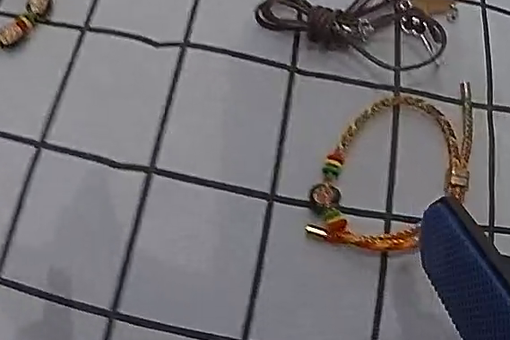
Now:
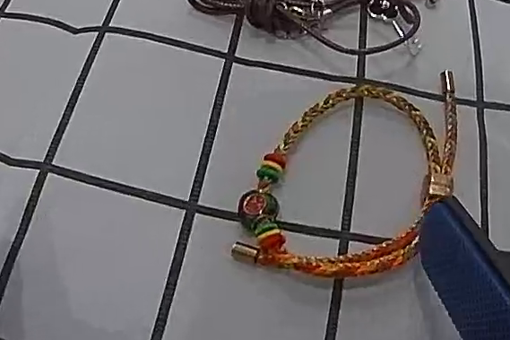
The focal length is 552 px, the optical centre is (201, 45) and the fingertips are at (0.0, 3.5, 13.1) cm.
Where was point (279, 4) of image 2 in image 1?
[333, 25]
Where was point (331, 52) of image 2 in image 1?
[374, 66]
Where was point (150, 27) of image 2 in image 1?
[223, 42]
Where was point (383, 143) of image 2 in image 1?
[415, 142]
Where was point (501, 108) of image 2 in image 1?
[506, 111]
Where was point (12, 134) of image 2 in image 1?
[116, 141]
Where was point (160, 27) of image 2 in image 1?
[233, 42]
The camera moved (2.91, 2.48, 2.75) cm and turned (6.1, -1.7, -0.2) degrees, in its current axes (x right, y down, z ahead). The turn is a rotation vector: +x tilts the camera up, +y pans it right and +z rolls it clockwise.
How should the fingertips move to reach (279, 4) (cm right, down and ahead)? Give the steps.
In image 1: (333, 25)
Lens distortion: small
Without the rotation = (333, 25) rotated by (-6.1, 1.7, 0.2) degrees = (351, 84)
Shift in y = 84 - 4 = 80 px
Pixels from centre = 84 - 45 = 39 px
Depth = (focal length * move down - pixels from centre * move ahead) / shift = (552 * 2.48 - 39 * 2.75) / 80 = (1368.96 - 107.25) / 80 = 1261.71 / 80 = 15.8 cm
Right of the camera = (x - centre x) * depth / focal length = (279 - 201) * 15.8 / 552 = 2.2 cm
Down from the camera = (y - centre y) * depth / focal length = (4 - 45) * 15.8 / 552 = -1.2 cm
Offset = (right, down, depth) - fingertips = (2.2, -1.2, 15.8) - (0.0, 3.5, 13.1) = (2.2, -4.7, 2.7) cm
Would the fingertips close on that exact spot? no
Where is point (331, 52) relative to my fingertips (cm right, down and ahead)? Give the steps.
In image 1: (374, 66)
Lens distortion: small
Without the rotation = (374, 66) rotated by (-6.1, 1.7, 0.2) degrees = (394, 126)
Shift in y = 126 - 52 = 74 px
Pixels from centre = 126 - 45 = 81 px
Depth = (focal length * move down - pixels from centre * move ahead) / shift = (552 * 2.48 - 81 * 2.75) / 74 = (1368.96 - 222.75) / 74 = 1146.21 / 74 = 15.5 cm
Right of the camera = (x - centre x) * depth / focal length = (331 - 201) * 15.5 / 552 = 3.7 cm
Down from the camera = (y - centre y) * depth / focal length = (52 - 45) * 15.5 / 552 = 0.2 cm
Offset = (right, down, depth) - fingertips = (3.7, 0.2, 15.5) - (0.0, 3.5, 13.1) = (3.7, -3.3, 2.4) cm
Would the fingertips close on that exact spot? no
